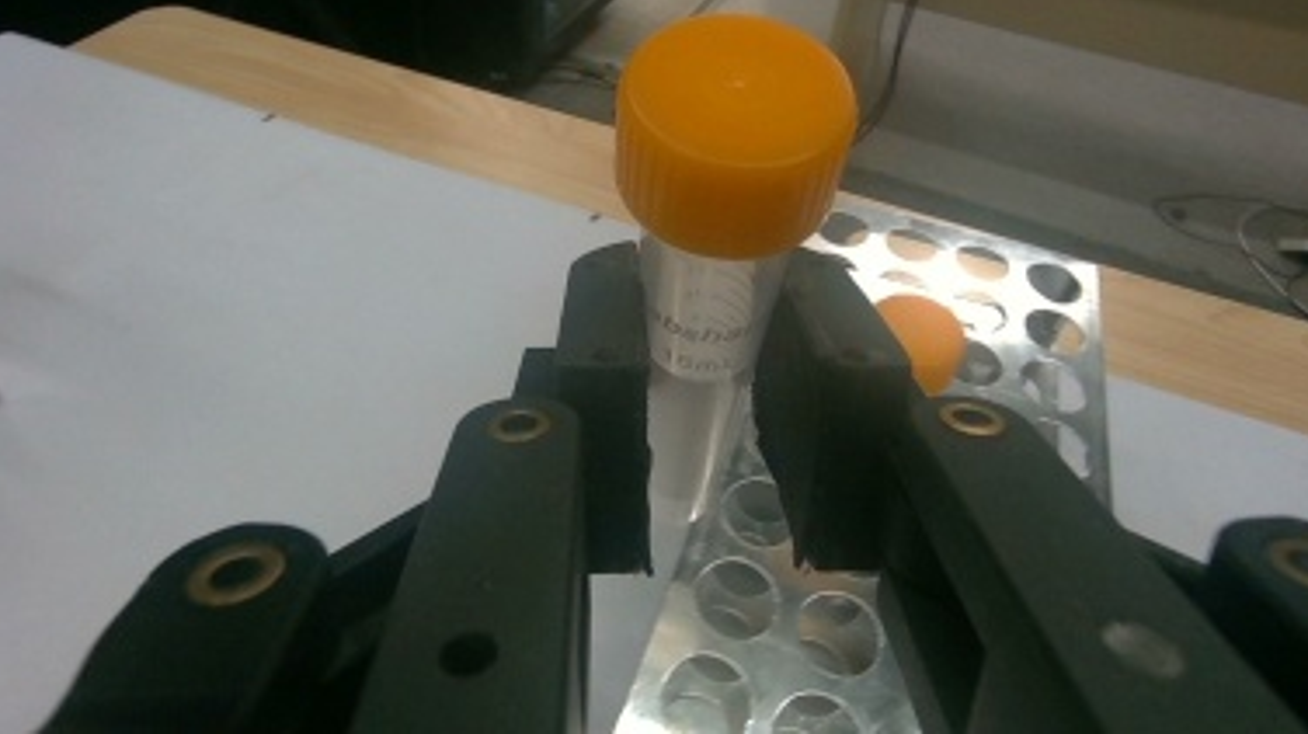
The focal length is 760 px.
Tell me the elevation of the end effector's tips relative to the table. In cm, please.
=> I'd estimate 15.6cm.
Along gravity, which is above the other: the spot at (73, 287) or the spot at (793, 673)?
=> The spot at (793, 673) is higher.
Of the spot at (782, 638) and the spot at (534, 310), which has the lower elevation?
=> It's the spot at (534, 310).
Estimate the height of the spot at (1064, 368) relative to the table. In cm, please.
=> It's 7.4cm up.
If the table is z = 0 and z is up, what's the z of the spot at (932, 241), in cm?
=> It's 7.3cm up.
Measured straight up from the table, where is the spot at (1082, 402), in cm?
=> Its height is 7.4cm.
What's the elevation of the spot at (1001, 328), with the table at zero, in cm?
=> Its height is 7.4cm.
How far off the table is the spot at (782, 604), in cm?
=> It's 7.4cm up.
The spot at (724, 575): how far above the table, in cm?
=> Its height is 7.3cm.
